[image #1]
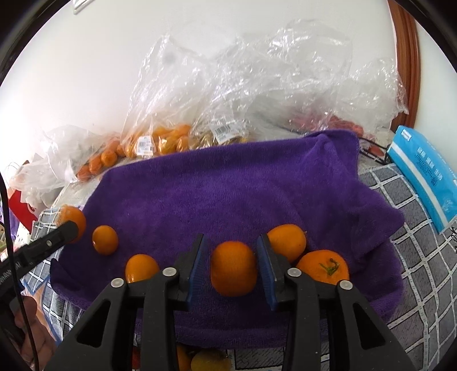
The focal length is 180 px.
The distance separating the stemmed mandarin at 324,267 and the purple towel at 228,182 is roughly 15 cm.
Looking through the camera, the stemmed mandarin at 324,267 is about 9 cm away.
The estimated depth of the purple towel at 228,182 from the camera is 21 cm.
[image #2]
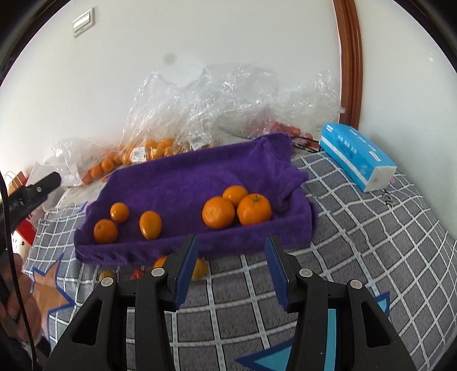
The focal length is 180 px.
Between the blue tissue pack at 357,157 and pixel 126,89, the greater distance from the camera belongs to pixel 126,89.
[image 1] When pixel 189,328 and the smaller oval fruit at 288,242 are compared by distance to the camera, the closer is pixel 189,328.
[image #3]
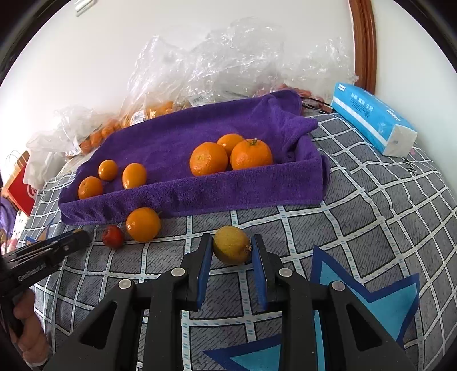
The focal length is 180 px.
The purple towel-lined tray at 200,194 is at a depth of 15 cm.
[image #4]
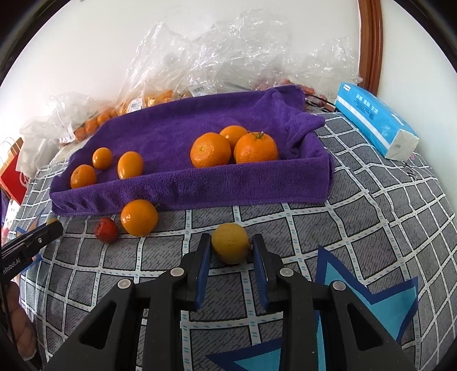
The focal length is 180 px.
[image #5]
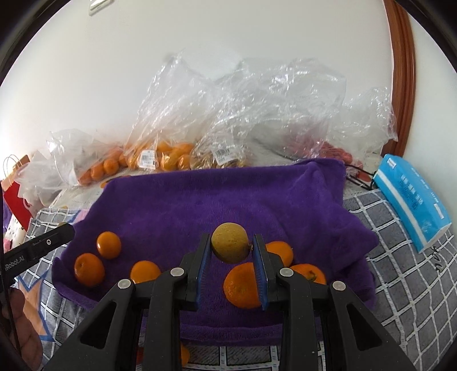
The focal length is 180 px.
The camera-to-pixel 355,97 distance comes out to 29 cm.
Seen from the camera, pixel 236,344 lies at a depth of 9 cm.
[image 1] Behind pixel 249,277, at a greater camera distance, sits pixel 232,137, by 15 cm.
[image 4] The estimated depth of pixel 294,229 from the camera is 13 cm.
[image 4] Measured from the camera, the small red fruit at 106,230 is 12 cm away.
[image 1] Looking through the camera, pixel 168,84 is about 26 cm away.
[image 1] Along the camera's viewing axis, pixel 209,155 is 22 cm out.
